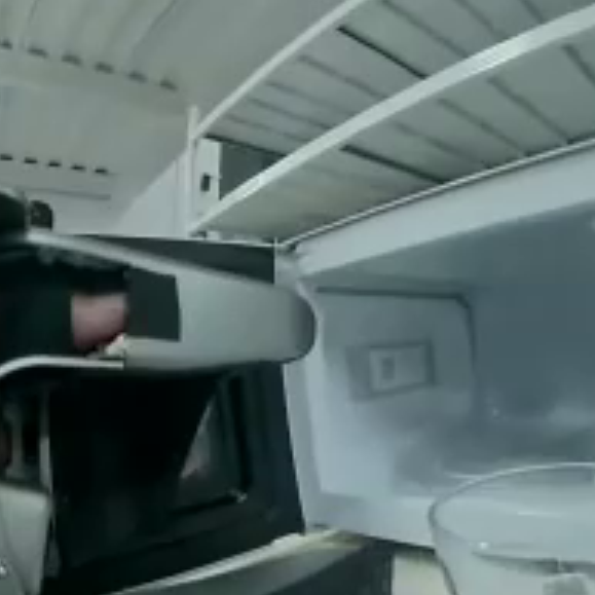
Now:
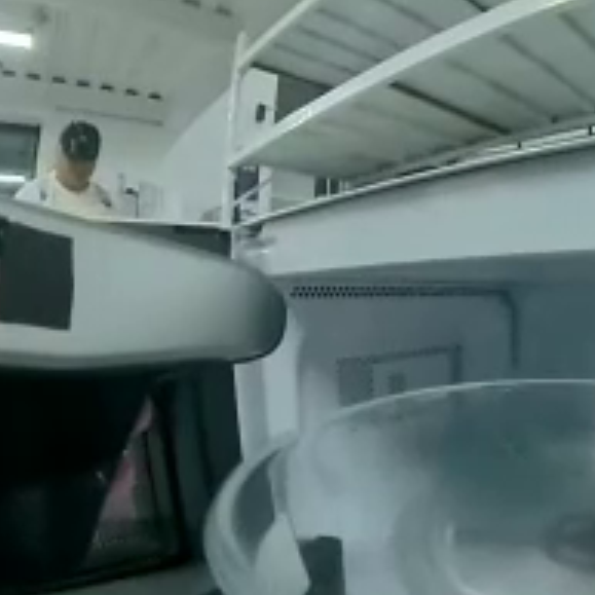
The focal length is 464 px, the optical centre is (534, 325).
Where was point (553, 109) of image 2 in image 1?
[488, 158]
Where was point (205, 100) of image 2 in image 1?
[152, 172]
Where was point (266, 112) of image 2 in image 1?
[211, 181]
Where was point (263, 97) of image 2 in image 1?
[208, 167]
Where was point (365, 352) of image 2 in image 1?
[364, 341]
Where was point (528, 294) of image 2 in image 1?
[477, 296]
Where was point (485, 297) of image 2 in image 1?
[446, 300]
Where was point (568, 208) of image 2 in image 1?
[490, 204]
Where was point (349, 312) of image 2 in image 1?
[353, 308]
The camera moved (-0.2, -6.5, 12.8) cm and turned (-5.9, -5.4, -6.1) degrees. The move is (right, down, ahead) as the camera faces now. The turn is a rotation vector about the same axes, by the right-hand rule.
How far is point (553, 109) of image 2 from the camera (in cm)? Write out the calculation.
In image 1: (488, 158)
Lens distortion: too large to triangulate
Depth by eye ≈ 133.6 cm
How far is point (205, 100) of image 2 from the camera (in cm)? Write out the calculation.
In image 1: (152, 172)
Lens distortion: too large to triangulate
Depth by eye ≈ 352.5 cm
